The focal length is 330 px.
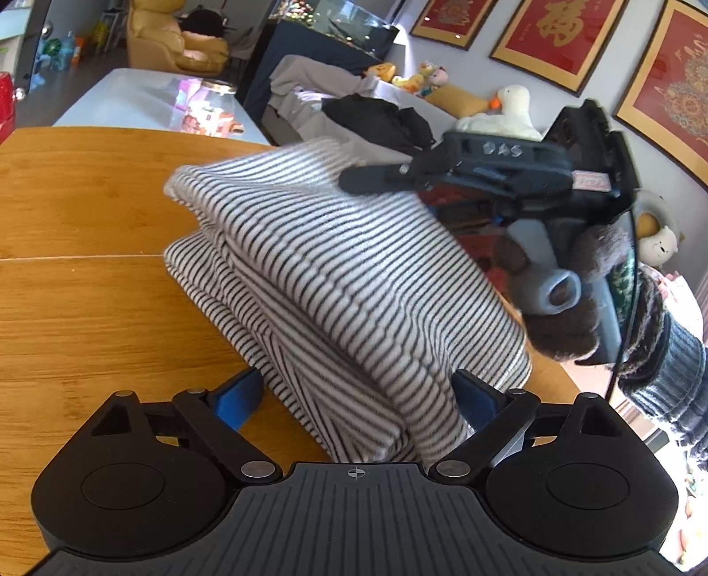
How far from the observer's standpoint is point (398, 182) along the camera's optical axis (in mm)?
174

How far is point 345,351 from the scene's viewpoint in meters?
0.132

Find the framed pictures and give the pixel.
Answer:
(562, 31)

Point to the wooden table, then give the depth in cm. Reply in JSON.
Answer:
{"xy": [89, 212], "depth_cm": 18.2}

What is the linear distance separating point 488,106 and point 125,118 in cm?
179.3

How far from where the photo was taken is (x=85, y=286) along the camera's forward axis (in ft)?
0.468

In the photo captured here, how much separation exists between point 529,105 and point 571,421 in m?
1.940

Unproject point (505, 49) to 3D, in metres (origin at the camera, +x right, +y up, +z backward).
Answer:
(0.922, 1.499, -1.470)

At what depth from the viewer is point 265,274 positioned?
0.133 meters

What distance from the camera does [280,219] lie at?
0.140m

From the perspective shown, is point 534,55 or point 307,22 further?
point 307,22

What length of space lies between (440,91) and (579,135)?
2002 millimetres

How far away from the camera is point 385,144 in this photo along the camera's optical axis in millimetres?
1335

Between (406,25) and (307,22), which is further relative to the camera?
(406,25)

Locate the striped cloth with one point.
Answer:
[336,283]

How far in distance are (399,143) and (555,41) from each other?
122.6 centimetres

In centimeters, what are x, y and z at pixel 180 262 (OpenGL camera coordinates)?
(-10.0, 1.8, -17.1)

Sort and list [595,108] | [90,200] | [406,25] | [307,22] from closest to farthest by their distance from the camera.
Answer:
[595,108] < [90,200] < [307,22] < [406,25]

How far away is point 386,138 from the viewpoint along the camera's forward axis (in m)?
1.329

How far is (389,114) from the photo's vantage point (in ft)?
4.472
